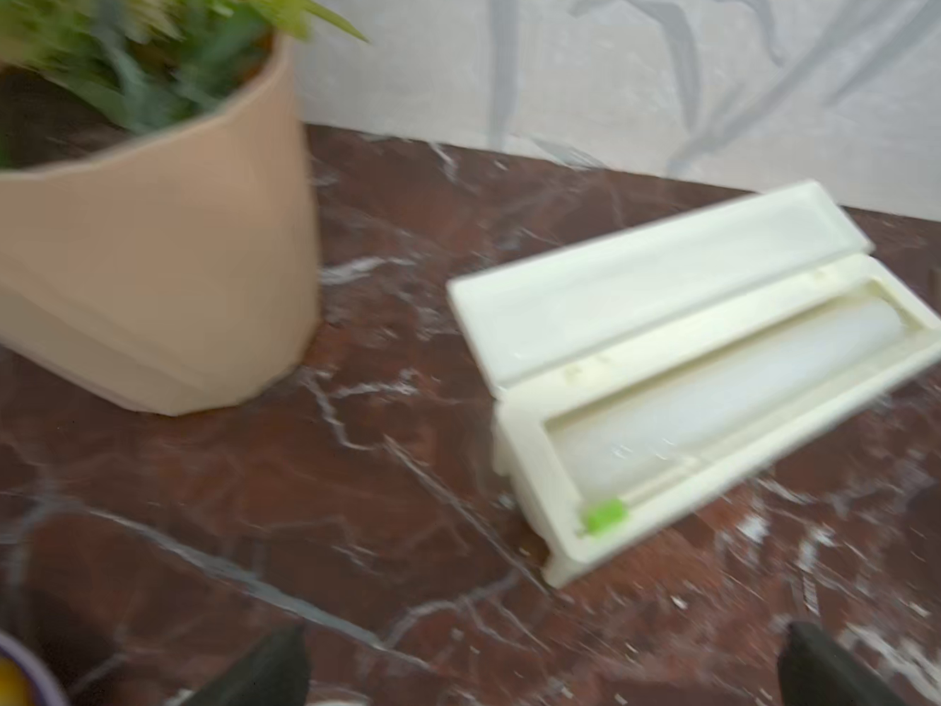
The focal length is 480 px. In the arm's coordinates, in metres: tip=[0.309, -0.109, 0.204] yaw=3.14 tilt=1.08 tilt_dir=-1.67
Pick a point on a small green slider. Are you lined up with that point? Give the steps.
Small green slider: at (606, 514)
Where the gripper would land if it went straight down: (474, 697)
Error right in the image ≈ 0.054 m
Error up in the image ≈ 0.068 m
Image right, in the arm's axes = (cos(yaw), sin(yaw)) = (cos(3.14), sin(3.14)) = (-1.000, 0.002)
Image up, in the arm's axes = (-sin(yaw), cos(yaw)) = (-0.002, -1.000)
Move = error right · image right + error up · image up = 0.054 · (-1.000, 0.002) + 0.068 · (-0.002, -1.000) = (-0.054, -0.068) m
Goal = tip + move = (0.309, -0.109) + (-0.054, -0.068) = (0.255, -0.177) m
Length of the move = √((-0.054)² + (-0.068)²) = 0.087 m
Lined up (within 0.02 m)? 0.087 ≥ 0.02, so no
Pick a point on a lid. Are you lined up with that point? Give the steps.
Lid: at (545, 308)
Where the gripper would land if it went straight down: (474, 697)
Error right in the image ≈ 0.025 m
Error up in the image ≈ 0.192 m
Image right, in the arm's axes = (cos(yaw), sin(yaw)) = (cos(3.14), sin(3.14)) = (-1.000, 0.002)
Image up, in the arm's axes = (-sin(yaw), cos(yaw)) = (-0.002, -1.000)
Move = error right · image right + error up · image up = 0.025 · (-1.000, 0.002) + 0.192 · (-0.002, -1.000) = (-0.025, -0.192) m
Goal = tip + move = (0.309, -0.109) + (-0.025, -0.192) = (0.284, -0.301) m
Length of the move = √((-0.025)² + (-0.192)²) = 0.194 m
Lined up (within 0.02 m)? 0.194 ≥ 0.02, so no
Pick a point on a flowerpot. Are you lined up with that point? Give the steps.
Flowerpot: at (130, 261)
Where the gripper would land if it went straight down: (474, 697)
Error right in the image ≈ -0.159 m
Error up in the image ≈ 0.136 m
Image right, in the arm's axes = (cos(yaw), sin(yaw)) = (cos(3.14), sin(3.14)) = (-1.000, 0.002)
Image up, in the arm's axes = (-sin(yaw), cos(yaw)) = (-0.002, -1.000)
Move = error right · image right + error up · image up = -0.159 · (-1.000, 0.002) + 0.136 · (-0.002, -1.000) = (0.159, -0.136) m
Goal = tip + move = (0.309, -0.109) + (0.159, -0.136) = (0.468, -0.245) m
Length of the move = √(0.159² + (-0.136)²) = 0.209 m
Lined up (within 0.02 m)? 0.209 ≥ 0.02, so no
